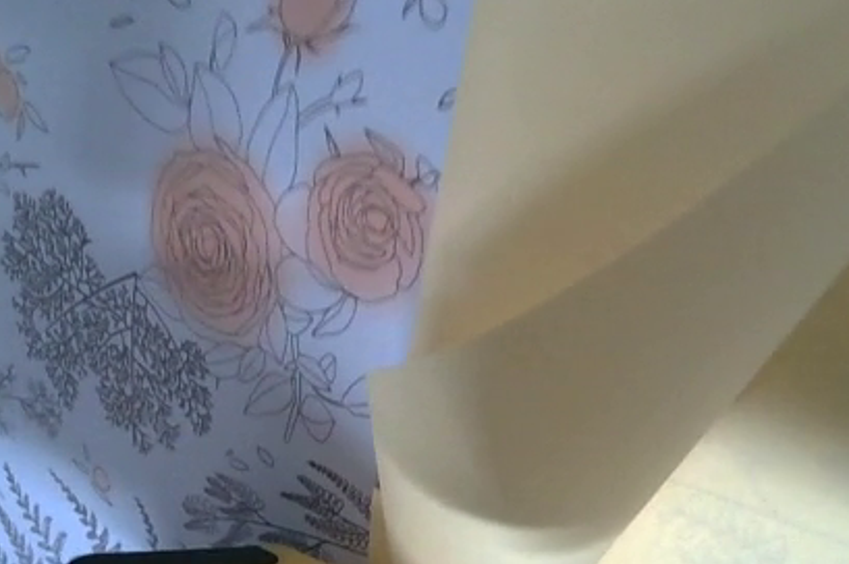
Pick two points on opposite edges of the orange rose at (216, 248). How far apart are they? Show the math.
Physical size: about 3.8 cm
Edges: (216, 150), (216, 330)
Size in pixels = 330 - 150 = 180 px
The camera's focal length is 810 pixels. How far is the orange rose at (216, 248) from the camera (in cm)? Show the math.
Distance = focal length * physical size / size in pixels = 810 * 3.8 / 180 = 17.1 cm
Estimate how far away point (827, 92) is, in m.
0.09
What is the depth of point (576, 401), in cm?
12.0
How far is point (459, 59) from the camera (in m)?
0.12
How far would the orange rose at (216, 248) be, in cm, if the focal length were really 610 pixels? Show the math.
Distance = focal length * physical size / size in pixels = 610 * 3.8 / 180 = 12.9 cm
